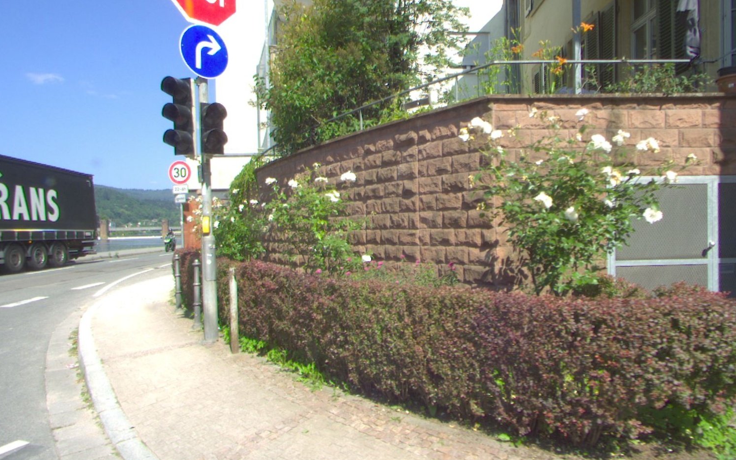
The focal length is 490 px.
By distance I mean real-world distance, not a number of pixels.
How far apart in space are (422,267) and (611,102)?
241cm

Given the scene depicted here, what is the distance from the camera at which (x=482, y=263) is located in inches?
186

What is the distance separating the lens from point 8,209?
57.9 ft

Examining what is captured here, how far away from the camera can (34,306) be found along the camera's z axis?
9.90 metres

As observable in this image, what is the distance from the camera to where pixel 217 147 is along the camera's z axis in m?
5.64

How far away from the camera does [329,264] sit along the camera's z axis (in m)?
6.11

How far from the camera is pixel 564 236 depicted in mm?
3004

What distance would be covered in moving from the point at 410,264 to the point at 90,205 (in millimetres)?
22806

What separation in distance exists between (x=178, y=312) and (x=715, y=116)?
7530 mm

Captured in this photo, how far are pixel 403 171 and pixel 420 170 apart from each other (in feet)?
0.93

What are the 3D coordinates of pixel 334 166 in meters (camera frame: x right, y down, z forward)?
(-0.46, -0.85, 6.79)

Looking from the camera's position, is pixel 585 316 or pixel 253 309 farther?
pixel 253 309

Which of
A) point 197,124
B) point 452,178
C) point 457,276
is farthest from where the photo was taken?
point 197,124

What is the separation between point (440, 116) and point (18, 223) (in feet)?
61.4

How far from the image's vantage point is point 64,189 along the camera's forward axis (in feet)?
69.5

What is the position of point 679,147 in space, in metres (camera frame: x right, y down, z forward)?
(3.06, -0.78, 4.60)

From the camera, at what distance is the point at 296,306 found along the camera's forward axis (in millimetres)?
4660

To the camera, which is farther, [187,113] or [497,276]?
[187,113]

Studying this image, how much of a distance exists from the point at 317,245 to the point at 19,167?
16897 millimetres

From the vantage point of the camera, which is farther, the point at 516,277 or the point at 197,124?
the point at 197,124

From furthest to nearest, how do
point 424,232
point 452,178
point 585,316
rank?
point 424,232
point 452,178
point 585,316

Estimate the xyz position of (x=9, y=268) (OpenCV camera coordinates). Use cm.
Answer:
(-1272, 132, 1804)

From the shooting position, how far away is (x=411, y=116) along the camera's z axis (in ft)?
17.5
